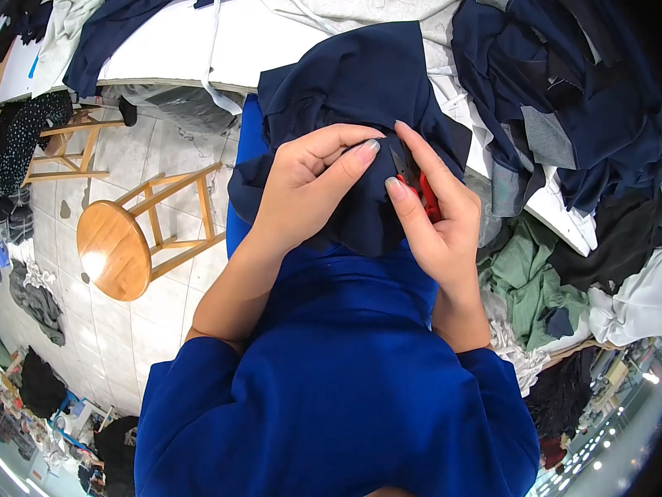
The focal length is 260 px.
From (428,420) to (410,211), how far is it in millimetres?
175

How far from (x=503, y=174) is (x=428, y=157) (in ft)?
1.044

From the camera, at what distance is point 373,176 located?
7.23 inches

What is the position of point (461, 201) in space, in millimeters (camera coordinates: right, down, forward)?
(97, -34, 169)

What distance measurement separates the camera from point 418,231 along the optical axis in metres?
0.185

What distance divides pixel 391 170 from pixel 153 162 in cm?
118.4

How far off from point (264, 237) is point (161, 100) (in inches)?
30.52

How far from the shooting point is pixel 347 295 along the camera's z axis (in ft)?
1.120

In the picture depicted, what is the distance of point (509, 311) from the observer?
2.655ft

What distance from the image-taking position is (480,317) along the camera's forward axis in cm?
27.8

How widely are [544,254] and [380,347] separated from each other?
2.787 feet

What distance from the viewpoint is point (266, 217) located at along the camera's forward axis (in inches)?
7.51

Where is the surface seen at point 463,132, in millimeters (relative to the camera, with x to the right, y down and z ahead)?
(209, -178, 327)

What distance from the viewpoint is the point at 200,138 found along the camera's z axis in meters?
0.904

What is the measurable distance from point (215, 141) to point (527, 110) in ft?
3.439

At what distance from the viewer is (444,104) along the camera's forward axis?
326 mm

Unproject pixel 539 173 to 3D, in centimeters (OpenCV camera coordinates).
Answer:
(39.0, -13.6, 33.7)

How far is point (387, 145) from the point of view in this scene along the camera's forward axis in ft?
0.559
